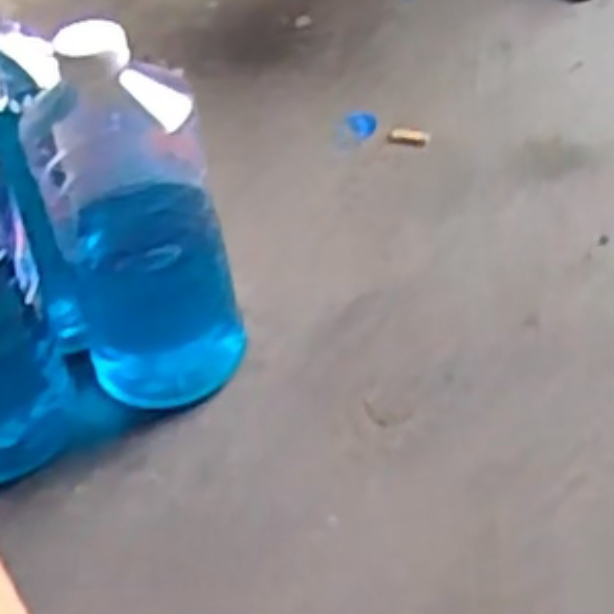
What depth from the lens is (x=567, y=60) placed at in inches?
41.48

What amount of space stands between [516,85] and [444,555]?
0.482 meters

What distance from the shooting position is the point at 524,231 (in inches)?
37.06

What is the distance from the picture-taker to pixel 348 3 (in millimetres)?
1182

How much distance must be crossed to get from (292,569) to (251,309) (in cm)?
25.3

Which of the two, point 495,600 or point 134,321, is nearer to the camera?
point 495,600

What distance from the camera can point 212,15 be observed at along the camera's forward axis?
1135 mm

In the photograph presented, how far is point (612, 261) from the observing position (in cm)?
88.4

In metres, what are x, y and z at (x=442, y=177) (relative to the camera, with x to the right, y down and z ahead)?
(0.112, -0.107, 1.012)

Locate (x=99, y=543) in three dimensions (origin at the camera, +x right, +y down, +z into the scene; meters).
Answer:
(-0.119, 0.136, 0.753)

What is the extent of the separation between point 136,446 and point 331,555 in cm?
16.0

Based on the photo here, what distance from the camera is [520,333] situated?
85.7cm

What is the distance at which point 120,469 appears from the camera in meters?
0.798

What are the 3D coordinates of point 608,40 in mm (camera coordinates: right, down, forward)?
(267, -237, 1062)

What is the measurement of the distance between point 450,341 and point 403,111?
0.288 meters

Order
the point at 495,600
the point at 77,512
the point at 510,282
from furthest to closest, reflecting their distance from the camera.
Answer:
the point at 510,282 → the point at 77,512 → the point at 495,600

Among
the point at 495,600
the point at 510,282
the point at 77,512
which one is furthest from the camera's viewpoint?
the point at 510,282

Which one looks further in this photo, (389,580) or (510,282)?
(510,282)

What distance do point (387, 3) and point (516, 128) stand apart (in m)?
0.248

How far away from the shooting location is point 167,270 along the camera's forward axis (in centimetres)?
82.4

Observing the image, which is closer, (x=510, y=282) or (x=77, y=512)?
(x=77, y=512)

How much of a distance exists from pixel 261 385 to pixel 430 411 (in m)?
0.113

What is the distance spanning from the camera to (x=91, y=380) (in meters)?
0.842
